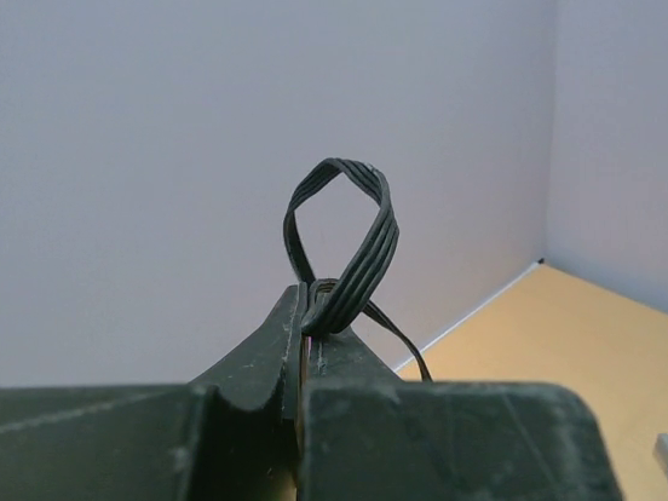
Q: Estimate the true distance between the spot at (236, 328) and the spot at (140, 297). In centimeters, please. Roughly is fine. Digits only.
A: 14
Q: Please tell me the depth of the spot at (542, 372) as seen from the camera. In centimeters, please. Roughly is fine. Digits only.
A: 81
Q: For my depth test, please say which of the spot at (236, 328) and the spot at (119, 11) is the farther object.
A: spot at (236, 328)
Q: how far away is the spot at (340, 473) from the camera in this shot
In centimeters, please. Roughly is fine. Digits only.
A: 3
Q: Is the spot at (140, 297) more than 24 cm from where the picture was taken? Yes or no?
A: Yes
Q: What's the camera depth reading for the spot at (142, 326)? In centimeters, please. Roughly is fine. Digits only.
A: 55
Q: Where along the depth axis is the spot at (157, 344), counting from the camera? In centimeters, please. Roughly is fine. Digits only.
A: 57
